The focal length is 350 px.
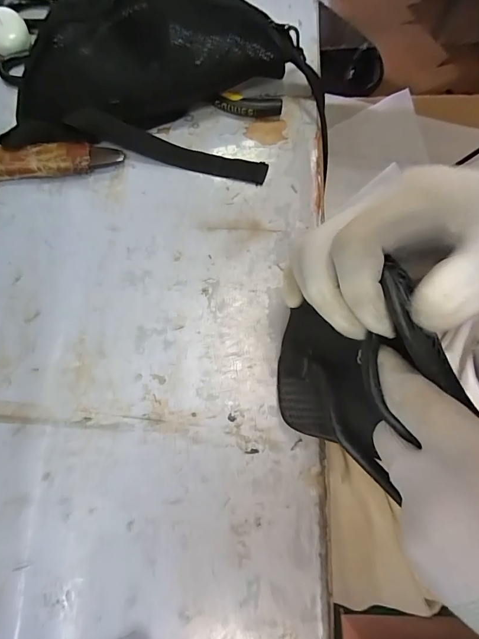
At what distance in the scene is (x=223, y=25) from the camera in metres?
0.338

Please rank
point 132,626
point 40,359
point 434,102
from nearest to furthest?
point 132,626, point 40,359, point 434,102

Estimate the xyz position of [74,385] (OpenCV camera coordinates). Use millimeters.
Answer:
(-135, 53, 276)

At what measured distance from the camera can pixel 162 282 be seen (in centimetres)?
31.1

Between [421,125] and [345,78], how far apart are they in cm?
20.9

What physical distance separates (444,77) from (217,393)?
1139 mm

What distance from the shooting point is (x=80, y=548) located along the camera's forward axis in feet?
0.779

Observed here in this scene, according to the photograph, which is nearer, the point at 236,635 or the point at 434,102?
the point at 236,635

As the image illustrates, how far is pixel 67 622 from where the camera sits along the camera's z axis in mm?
221

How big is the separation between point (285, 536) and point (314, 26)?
523 mm

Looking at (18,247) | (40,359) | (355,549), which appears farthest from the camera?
(355,549)

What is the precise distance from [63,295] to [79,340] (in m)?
0.046

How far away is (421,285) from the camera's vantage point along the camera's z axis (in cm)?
16.3

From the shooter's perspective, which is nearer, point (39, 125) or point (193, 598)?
point (193, 598)

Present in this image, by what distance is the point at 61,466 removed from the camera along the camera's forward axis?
0.836 ft

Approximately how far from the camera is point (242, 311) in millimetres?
305

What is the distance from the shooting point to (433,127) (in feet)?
2.660

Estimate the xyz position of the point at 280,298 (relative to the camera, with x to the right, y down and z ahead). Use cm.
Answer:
(3.2, -1.8, 31.1)

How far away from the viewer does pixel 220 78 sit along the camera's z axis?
1.166 ft

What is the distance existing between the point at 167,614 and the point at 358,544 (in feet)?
1.033

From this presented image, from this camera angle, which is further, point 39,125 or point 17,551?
point 39,125

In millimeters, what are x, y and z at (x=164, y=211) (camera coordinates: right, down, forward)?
(-75, -104, 337)

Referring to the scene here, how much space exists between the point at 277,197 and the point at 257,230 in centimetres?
4.3
